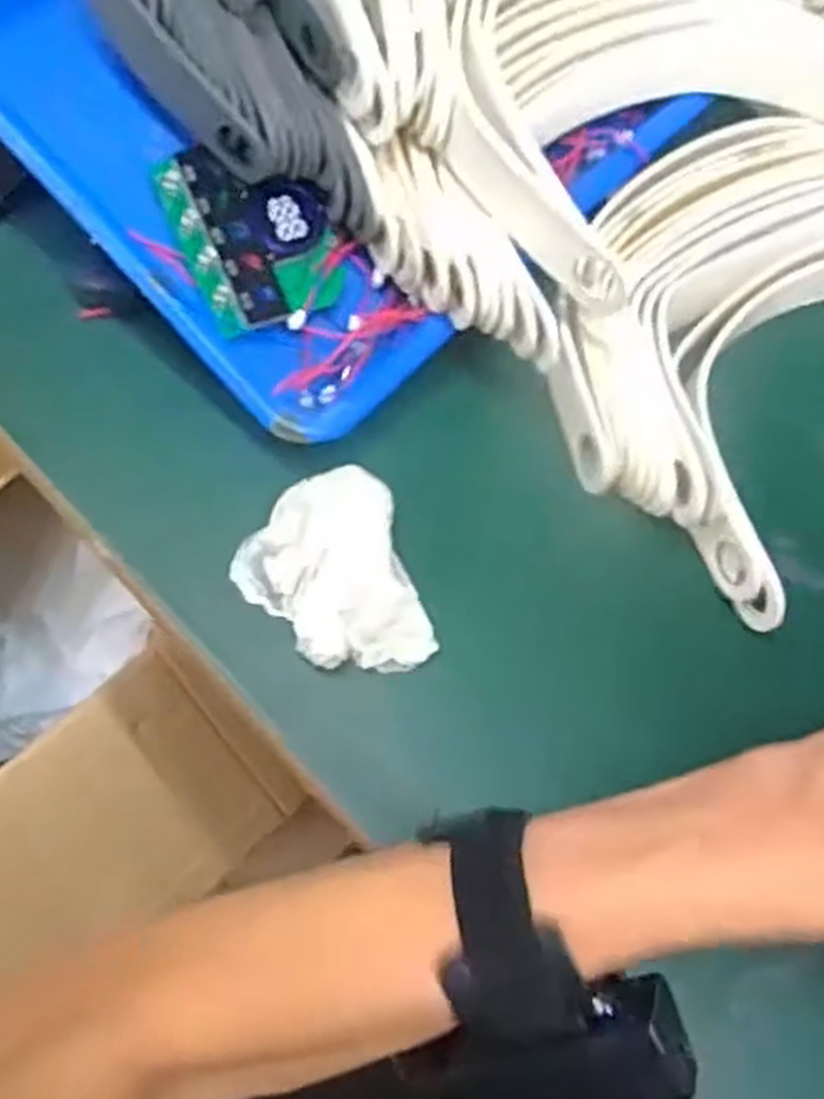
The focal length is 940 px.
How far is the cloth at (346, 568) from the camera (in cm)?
36.9
